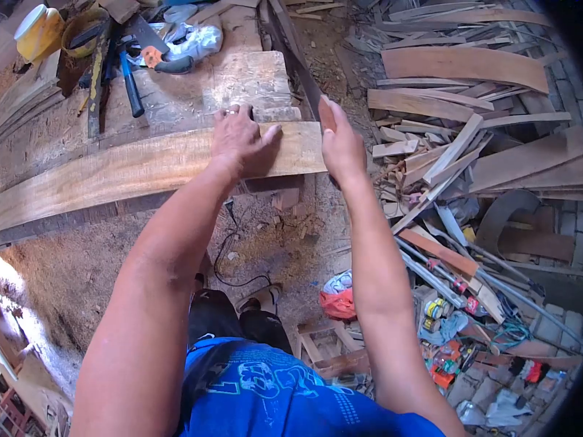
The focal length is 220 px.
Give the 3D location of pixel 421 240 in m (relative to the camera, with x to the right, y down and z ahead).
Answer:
(0.780, 0.129, 1.173)

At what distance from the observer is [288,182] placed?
0.478m

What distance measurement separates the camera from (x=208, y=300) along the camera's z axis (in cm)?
77.5

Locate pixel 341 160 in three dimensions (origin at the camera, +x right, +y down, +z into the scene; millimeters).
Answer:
(84, -94, 353)

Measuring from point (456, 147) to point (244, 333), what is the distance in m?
1.530

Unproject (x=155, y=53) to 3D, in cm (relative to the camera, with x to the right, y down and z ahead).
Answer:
(-29.0, -37.3, 32.6)

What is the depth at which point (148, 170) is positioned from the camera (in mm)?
363

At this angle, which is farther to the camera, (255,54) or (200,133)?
(255,54)

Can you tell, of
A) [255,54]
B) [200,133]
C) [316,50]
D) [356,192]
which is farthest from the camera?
[316,50]

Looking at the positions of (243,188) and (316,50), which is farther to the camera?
(316,50)

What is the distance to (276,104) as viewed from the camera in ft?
1.504

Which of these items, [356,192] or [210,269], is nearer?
[356,192]

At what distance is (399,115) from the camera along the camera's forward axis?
4.151ft

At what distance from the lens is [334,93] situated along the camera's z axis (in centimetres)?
123.0

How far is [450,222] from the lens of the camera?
4.150ft

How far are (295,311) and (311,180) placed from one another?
0.808m

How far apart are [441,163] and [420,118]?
34.5cm

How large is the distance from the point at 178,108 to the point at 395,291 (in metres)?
0.533

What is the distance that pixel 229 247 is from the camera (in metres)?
1.203

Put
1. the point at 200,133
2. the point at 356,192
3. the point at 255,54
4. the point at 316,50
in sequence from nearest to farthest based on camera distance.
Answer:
the point at 356,192, the point at 200,133, the point at 255,54, the point at 316,50

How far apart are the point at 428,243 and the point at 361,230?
107.1cm

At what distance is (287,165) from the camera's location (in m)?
0.450

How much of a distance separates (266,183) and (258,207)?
73.2cm
